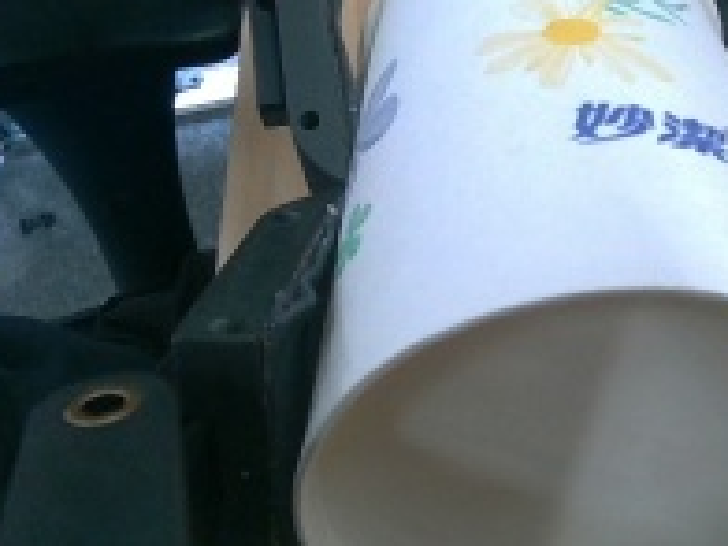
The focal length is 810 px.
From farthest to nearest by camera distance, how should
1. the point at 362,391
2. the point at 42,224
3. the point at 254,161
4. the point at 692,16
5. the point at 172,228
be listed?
the point at 42,224 > the point at 172,228 > the point at 254,161 > the point at 692,16 > the point at 362,391

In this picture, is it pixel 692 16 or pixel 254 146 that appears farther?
pixel 254 146

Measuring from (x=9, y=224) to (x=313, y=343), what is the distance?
4.744ft

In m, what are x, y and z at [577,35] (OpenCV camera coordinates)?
(0.022, -0.025, 0.080)

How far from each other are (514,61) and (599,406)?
3.5 centimetres

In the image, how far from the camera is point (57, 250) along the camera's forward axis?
1.347m

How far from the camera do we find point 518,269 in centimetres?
6.2

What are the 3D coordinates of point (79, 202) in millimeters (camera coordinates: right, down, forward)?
(-184, -48, 567)

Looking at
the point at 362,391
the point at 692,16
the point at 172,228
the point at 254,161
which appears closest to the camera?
the point at 362,391

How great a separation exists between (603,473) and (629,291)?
0.91 inches

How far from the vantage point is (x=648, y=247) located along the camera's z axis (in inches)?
2.39

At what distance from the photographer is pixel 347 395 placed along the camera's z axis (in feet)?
0.223

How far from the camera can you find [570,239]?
6.2 cm

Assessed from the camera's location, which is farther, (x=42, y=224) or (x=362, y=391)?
(x=42, y=224)

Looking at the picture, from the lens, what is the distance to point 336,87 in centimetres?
12.4

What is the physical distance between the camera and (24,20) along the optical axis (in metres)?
0.467

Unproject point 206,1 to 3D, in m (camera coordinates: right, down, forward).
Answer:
(-0.085, -0.149, 0.448)

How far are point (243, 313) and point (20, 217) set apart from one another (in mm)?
1445

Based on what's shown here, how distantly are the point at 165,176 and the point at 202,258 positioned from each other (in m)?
0.106

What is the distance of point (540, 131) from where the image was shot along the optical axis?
7.1 centimetres

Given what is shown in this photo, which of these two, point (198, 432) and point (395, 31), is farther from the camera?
point (395, 31)

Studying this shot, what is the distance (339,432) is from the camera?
7.4 cm
